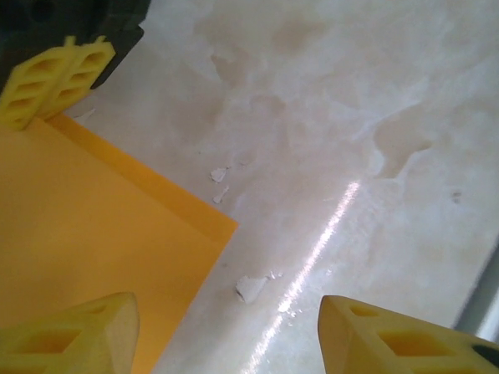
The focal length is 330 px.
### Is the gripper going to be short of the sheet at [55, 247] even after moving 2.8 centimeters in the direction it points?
yes

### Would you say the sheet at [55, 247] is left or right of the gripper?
left

